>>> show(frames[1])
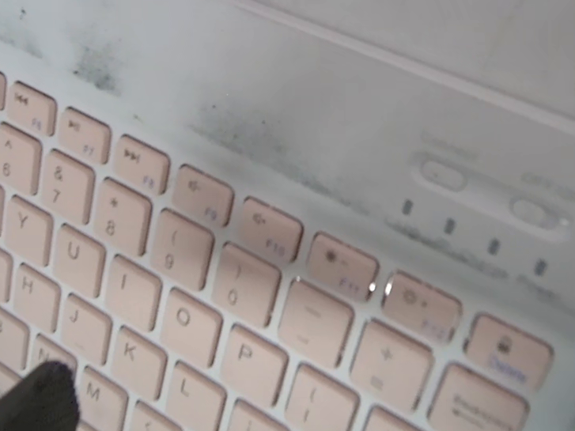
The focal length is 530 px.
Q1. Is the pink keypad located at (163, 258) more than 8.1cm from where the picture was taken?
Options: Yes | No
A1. Yes

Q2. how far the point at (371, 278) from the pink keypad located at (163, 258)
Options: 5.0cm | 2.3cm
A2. 5.0cm

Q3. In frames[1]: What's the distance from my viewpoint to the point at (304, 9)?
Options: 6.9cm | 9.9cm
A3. 9.9cm

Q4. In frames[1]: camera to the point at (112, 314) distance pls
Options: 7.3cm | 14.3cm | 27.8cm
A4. 14.3cm

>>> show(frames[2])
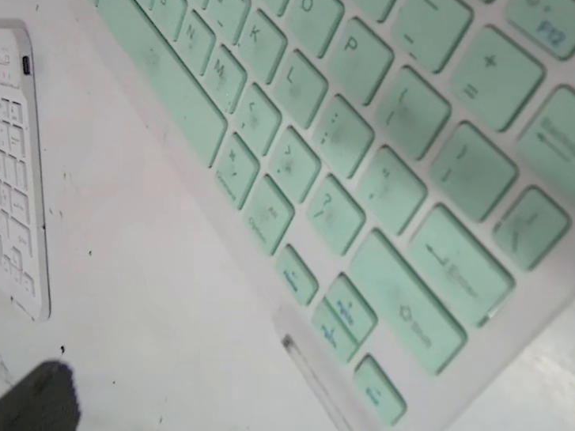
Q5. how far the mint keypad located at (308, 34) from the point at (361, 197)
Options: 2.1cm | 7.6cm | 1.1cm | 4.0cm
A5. 4.0cm

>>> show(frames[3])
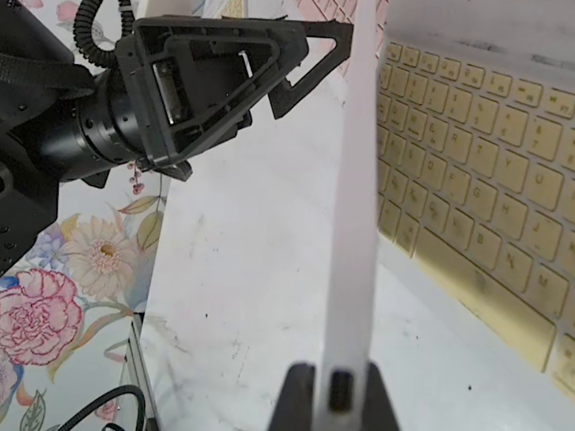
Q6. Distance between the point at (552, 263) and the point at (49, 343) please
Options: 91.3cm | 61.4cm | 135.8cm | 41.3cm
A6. 91.3cm

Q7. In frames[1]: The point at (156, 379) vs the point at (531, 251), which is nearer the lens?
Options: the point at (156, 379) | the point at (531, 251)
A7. the point at (531, 251)

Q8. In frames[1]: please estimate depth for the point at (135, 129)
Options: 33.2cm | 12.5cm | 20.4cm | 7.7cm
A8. 12.5cm

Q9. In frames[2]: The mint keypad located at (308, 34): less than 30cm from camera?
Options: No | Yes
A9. Yes

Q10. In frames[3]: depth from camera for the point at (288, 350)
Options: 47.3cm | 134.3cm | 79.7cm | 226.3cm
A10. 47.3cm

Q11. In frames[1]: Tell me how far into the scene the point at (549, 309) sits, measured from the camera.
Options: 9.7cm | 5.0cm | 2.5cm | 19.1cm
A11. 9.7cm

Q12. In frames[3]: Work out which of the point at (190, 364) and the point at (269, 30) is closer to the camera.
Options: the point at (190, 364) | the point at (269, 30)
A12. the point at (269, 30)

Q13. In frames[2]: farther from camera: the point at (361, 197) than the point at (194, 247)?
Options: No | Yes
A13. No

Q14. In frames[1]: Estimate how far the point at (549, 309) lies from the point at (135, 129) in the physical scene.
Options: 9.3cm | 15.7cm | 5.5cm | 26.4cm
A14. 9.3cm

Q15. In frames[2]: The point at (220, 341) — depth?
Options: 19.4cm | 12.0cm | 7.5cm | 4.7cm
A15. 19.4cm

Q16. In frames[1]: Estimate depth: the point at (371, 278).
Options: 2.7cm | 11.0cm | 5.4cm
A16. 11.0cm

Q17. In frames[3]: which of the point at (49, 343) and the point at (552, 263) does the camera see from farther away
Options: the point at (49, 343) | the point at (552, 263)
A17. the point at (49, 343)

